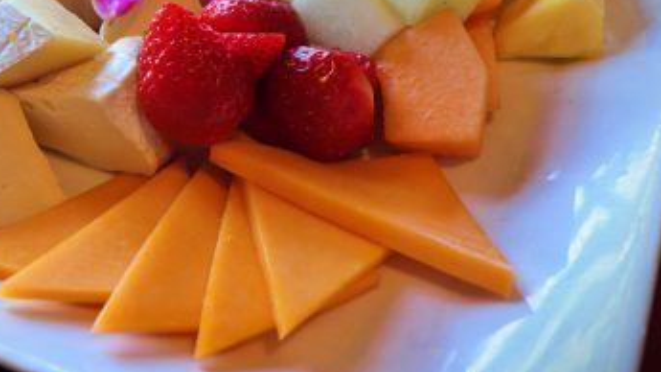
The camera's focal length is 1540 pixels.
**Question:** Compute the depth of the orange cheese wedge at (380, 206) in camera coordinates. [cm]
**Answer:** 40 cm

**Question:** Estimate the distance from the camera to the point at (301, 73). [cm]
**Answer:** 42 cm

**Question:** Is it the point at (410, 263) or the point at (133, 6) that's farther from the camera?
**Answer:** the point at (133, 6)

**Question:** If I'm looking through this camera, how far away is the strawberry at (194, 77), in cm?
**Answer:** 41 cm

**Question:** distance from camera to the point at (56, 198), in cm?
**Answer:** 41 cm

**Question:** Judging from the image, how far is the strawberry at (194, 77) from the orange cheese wedge at (380, 206), in cm?
**Answer:** 6 cm

